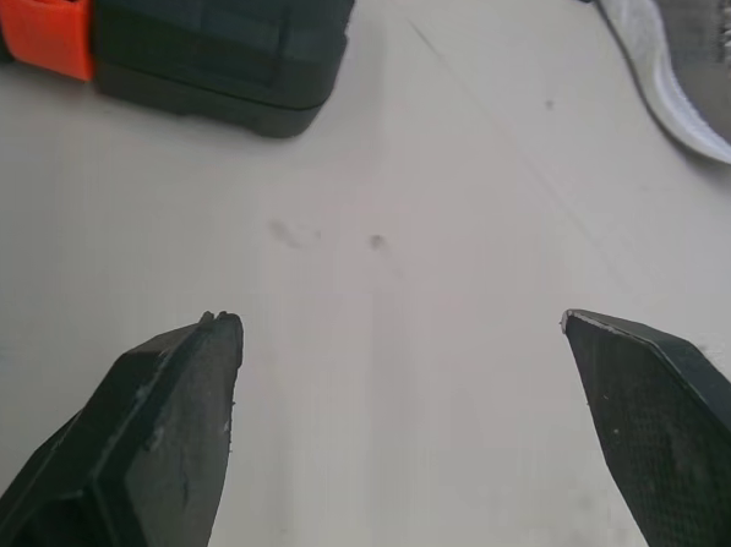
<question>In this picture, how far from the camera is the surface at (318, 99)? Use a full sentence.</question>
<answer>From where the picture was taken, the surface at (318, 99) is about 8.6 inches away.</answer>
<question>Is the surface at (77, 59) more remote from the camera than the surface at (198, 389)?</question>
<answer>yes</answer>
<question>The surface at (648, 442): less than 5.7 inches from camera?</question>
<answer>yes</answer>
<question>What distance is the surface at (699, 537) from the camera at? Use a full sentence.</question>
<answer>From the viewpoint of this photo, the surface at (699, 537) is 2.4 inches away.</answer>
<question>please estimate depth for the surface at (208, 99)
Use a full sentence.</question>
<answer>The camera is separated from the surface at (208, 99) by 8.0 inches.</answer>
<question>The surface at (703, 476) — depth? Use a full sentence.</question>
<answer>The camera sees the surface at (703, 476) at a depth of 2.4 inches.</answer>
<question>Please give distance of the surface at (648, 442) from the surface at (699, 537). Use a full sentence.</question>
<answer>The direct distance between the surface at (648, 442) and the surface at (699, 537) works out to 0.5 inches.</answer>
